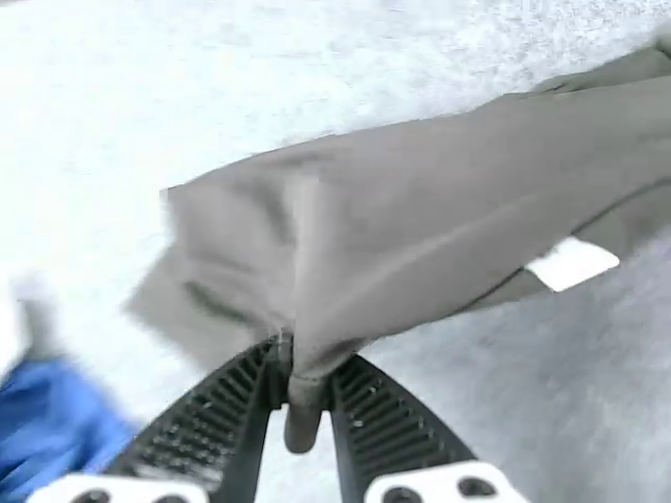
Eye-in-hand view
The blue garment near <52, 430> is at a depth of 31 cm.
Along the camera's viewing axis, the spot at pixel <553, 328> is 28 cm out.
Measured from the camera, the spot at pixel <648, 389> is 27 cm away.
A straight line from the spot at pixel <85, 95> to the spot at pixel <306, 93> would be 16 cm long.
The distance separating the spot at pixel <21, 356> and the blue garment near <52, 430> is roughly 5 cm.
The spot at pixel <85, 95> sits 34 cm from the camera.
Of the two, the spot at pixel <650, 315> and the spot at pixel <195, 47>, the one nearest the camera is the spot at pixel <650, 315>.
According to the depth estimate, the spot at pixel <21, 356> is 32 cm from the camera.
